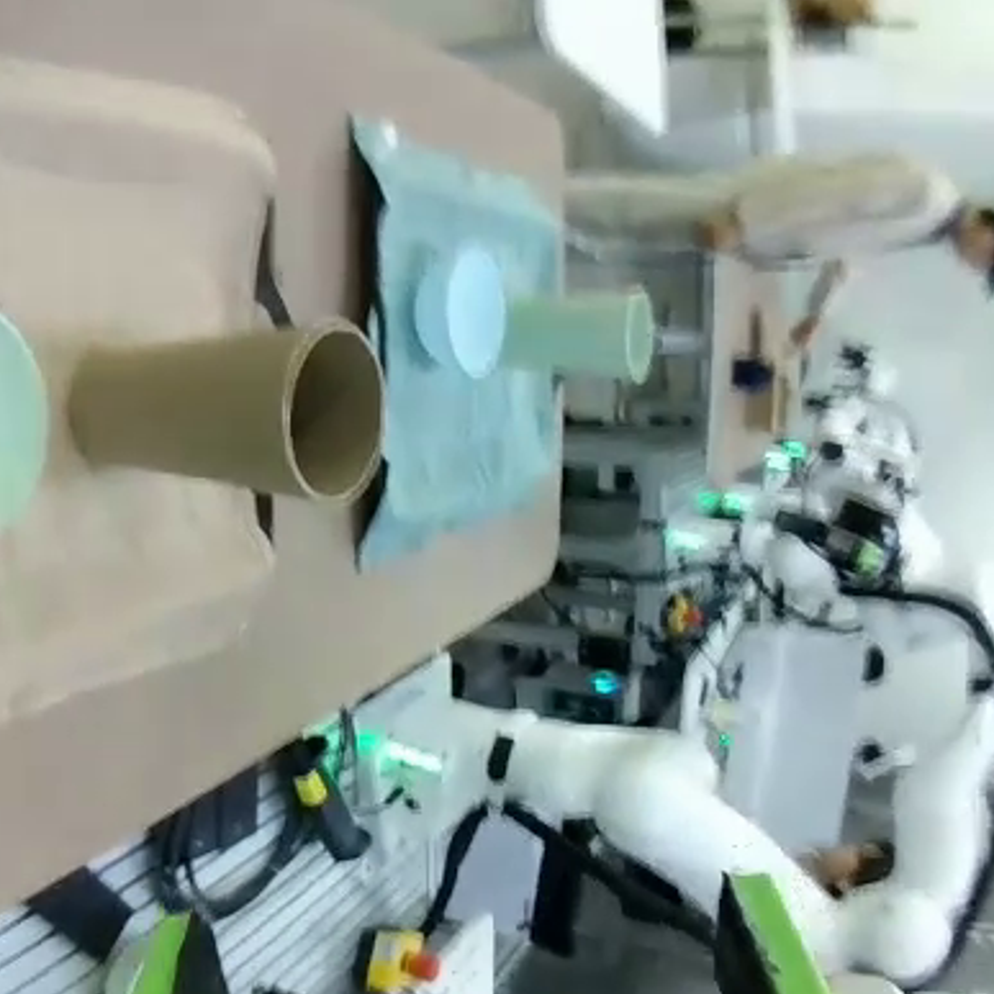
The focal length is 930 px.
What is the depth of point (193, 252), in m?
0.608
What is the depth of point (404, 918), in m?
1.253
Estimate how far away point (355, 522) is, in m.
0.872
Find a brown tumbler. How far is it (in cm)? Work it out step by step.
Position in the image: (229, 409)
Edge pixels: (224, 337), (224, 484)
Apparent span = 484 - 337 = 147 px
Physical span ≈ 7.6 cm
Distance = focal length * physical span / apparent span = 930 * 7.6 / 147 = 48.1 cm
